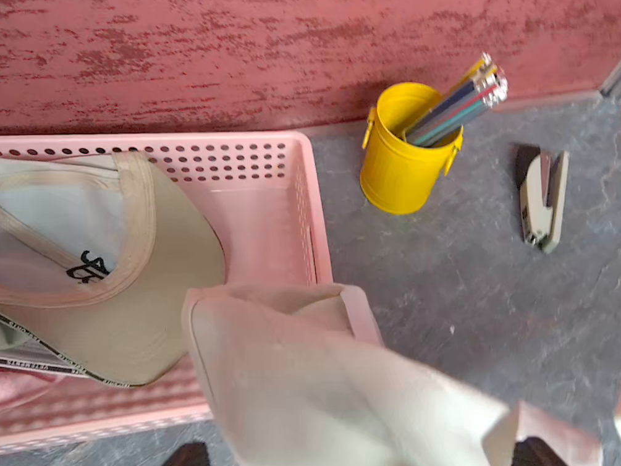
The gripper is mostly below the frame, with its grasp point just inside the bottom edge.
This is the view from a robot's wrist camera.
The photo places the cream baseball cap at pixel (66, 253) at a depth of 392 mm.
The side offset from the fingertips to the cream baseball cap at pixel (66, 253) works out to 276 mm left.
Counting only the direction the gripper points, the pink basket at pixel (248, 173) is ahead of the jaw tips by 389 mm.
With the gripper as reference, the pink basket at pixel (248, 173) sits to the left.
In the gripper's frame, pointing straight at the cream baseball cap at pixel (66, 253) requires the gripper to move down.
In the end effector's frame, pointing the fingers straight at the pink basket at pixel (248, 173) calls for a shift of 129 mm left and 80 mm down.
